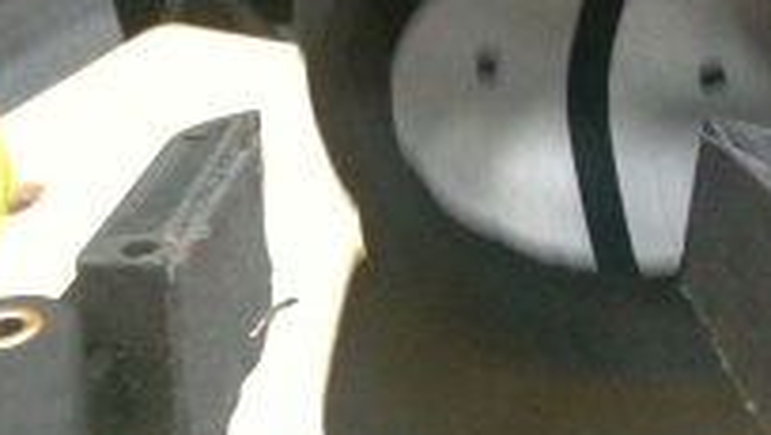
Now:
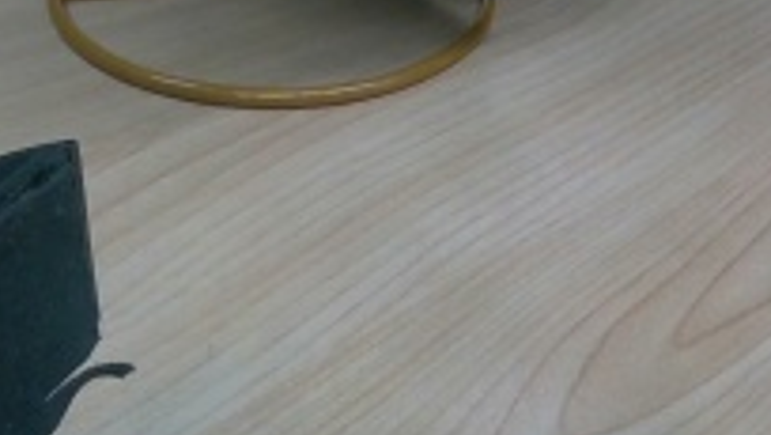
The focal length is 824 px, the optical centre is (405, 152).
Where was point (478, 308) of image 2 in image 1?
out of view
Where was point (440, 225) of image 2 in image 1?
out of view
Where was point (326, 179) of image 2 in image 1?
out of view
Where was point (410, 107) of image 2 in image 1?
out of view
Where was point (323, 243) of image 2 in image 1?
out of view
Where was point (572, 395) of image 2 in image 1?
out of view
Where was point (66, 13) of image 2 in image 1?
out of view
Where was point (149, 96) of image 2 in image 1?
out of view
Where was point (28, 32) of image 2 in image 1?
out of view
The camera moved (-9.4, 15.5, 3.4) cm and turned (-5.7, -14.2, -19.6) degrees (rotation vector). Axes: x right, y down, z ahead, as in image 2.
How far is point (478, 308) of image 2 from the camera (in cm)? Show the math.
In image 1: out of view, so can't triangulate
Estimated depth ≈ 19.1 cm
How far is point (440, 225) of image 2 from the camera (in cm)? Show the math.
In image 1: out of view, so can't triangulate
Estimated depth ≈ 21.2 cm
